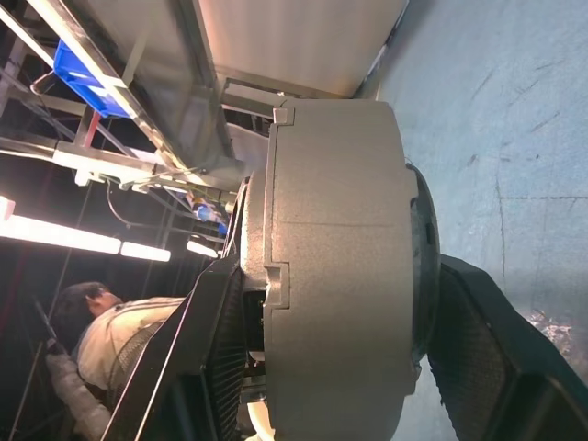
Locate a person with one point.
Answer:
(102, 341)

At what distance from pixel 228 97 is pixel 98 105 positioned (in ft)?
1.42

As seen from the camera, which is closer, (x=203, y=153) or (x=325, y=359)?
(x=325, y=359)

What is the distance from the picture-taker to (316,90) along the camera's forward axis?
0.96 meters

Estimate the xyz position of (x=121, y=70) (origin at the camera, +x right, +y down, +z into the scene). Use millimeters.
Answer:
(-237, -216, 511)

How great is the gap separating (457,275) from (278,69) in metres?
0.92

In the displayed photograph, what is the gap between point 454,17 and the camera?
1.305ft

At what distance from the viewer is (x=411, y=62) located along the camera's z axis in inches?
20.71

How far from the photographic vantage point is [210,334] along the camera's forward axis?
66 millimetres

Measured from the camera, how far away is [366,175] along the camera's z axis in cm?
7.7

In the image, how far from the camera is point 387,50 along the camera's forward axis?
72.9 centimetres

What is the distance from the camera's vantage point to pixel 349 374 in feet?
0.24

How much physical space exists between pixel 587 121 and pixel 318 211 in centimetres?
18.3

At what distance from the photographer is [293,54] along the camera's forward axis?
2.795 ft

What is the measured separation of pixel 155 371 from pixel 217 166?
3.106 ft

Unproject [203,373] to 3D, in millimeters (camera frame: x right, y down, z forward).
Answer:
(-14, 25, 60)

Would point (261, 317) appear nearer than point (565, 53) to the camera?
Yes

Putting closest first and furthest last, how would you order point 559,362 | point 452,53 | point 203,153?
point 559,362 < point 452,53 < point 203,153
